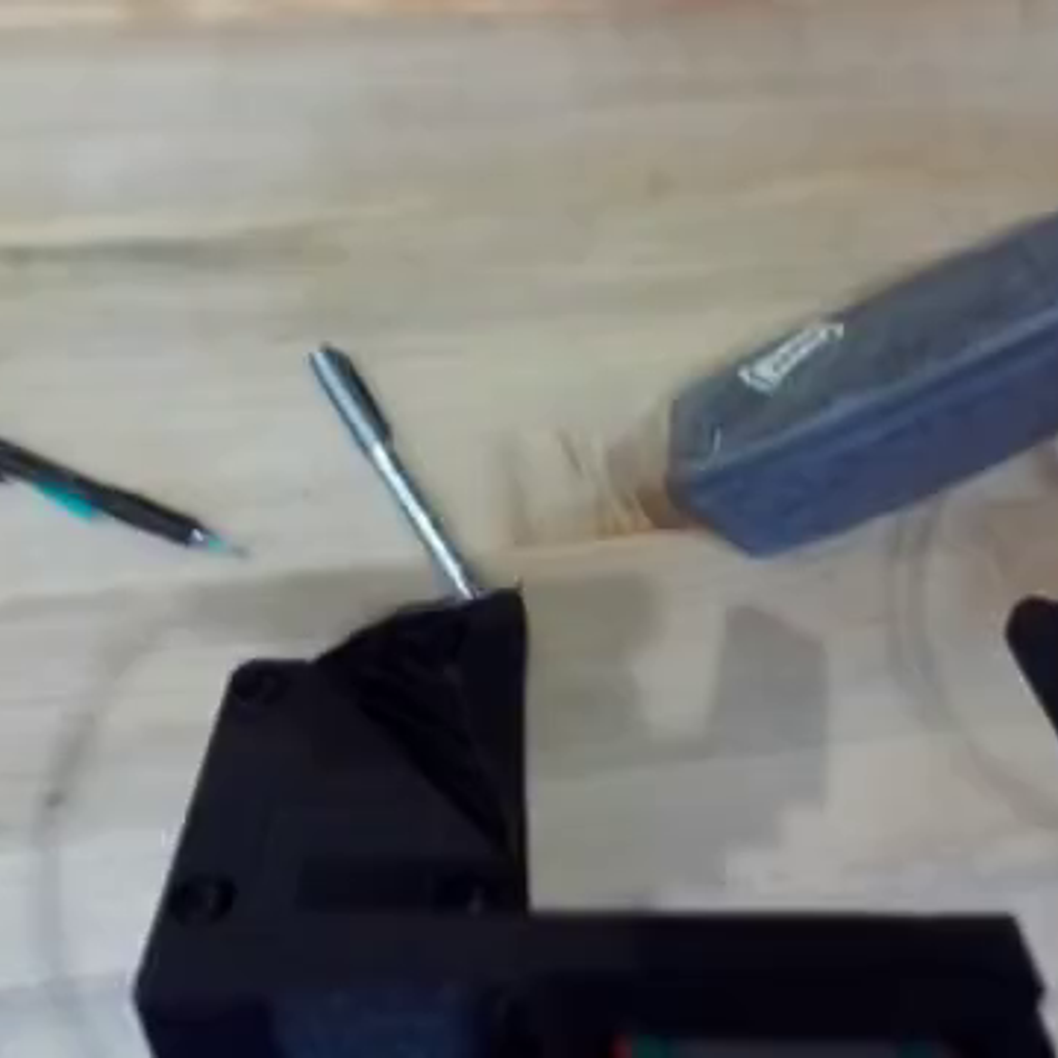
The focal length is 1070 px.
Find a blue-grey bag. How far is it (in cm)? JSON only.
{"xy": [962, 368], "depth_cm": 34.5}
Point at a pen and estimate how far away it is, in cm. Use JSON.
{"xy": [374, 433], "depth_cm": 41.2}
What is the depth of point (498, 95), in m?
0.44
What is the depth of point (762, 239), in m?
0.45
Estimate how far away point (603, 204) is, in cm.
44.2
